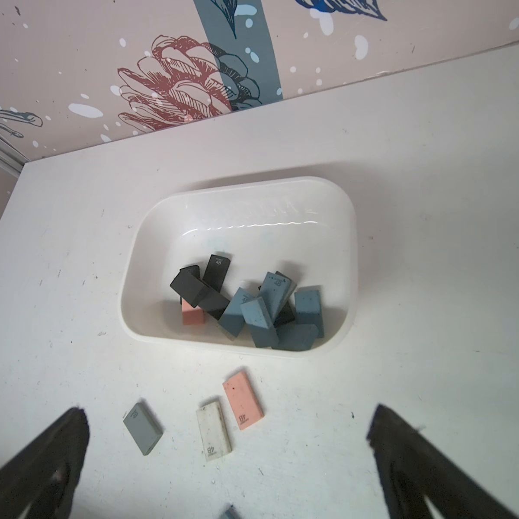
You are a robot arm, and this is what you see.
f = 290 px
Give the lateral move that would center the gripper on the storage box at (259, 198). Measure in cm. A rough figure will do. Positive means right. 3
What's the forward offset of the storage box at (259, 198) from the fingertips along the tool axis in cm? A rough figure will do. 25
